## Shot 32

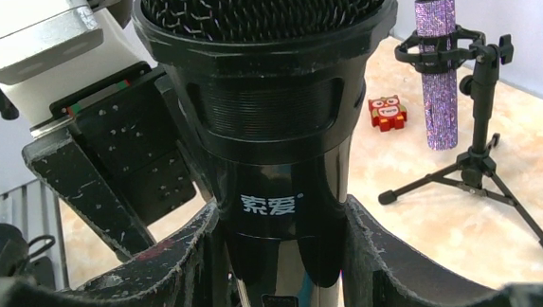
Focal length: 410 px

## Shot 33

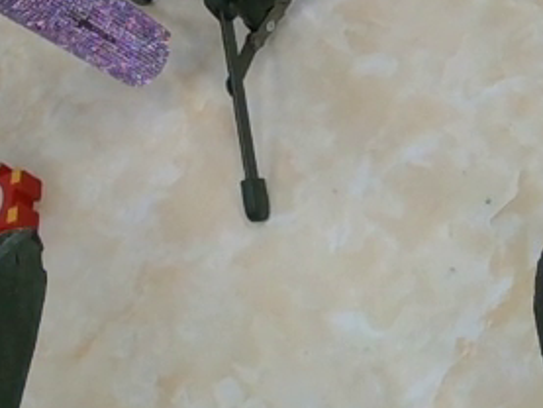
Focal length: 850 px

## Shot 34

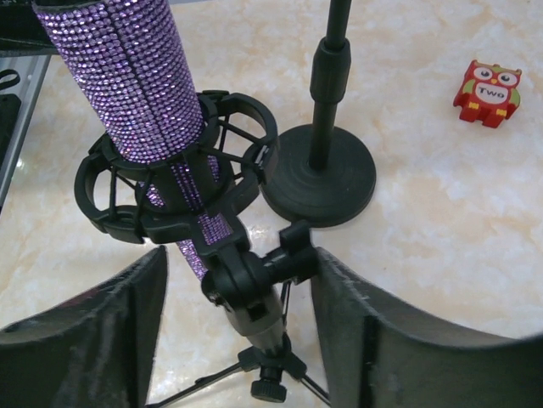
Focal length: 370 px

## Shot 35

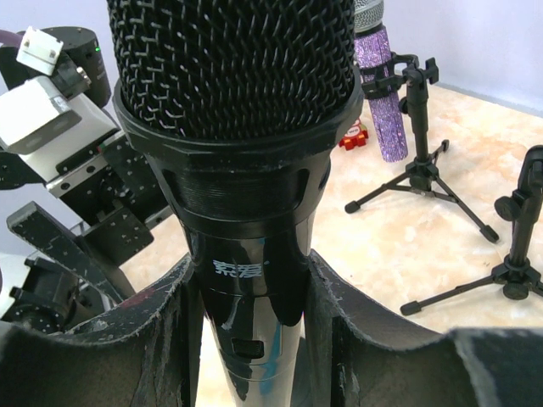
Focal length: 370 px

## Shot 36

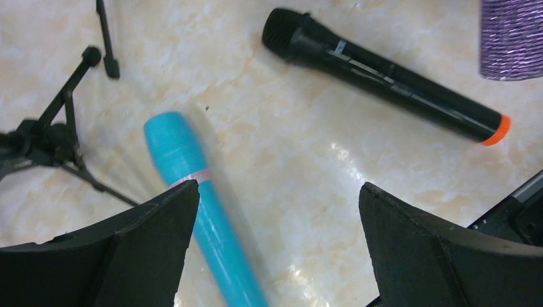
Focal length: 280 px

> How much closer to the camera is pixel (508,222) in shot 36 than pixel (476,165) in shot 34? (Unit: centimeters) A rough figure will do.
10 cm
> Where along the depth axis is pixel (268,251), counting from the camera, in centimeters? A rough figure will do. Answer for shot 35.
around 10 cm
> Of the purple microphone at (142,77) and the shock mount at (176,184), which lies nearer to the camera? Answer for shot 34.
the purple microphone
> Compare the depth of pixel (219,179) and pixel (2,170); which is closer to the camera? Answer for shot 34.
pixel (219,179)
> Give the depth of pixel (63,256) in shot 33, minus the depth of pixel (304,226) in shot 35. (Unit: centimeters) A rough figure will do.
38 cm
